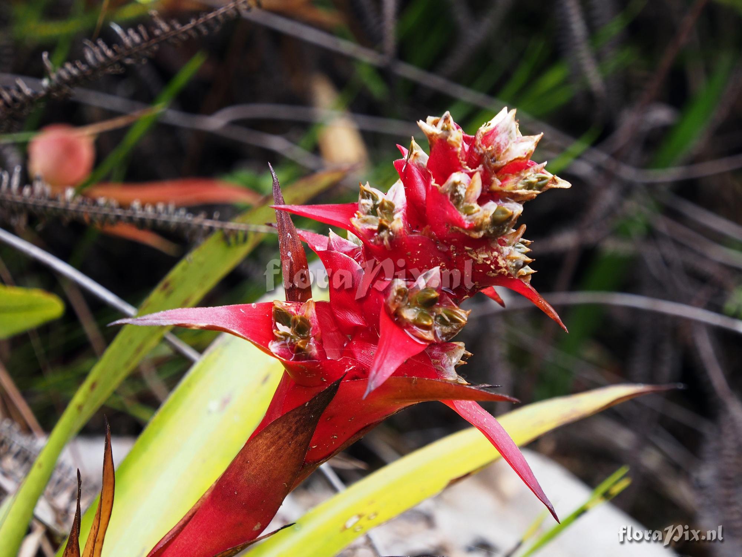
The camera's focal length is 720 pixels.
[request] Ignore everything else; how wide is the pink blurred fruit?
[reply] The width across the pink blurred fruit works out to 3 cm.
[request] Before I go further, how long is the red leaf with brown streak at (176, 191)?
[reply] The longest measurement of the red leaf with brown streak at (176, 191) is around 9 cm.
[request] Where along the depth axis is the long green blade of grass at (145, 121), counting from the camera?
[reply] In this image, the depth of the long green blade of grass at (145, 121) is roughly 33 cm.
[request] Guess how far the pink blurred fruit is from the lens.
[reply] Relative to the camera, the pink blurred fruit sits at a depth of 35 cm.
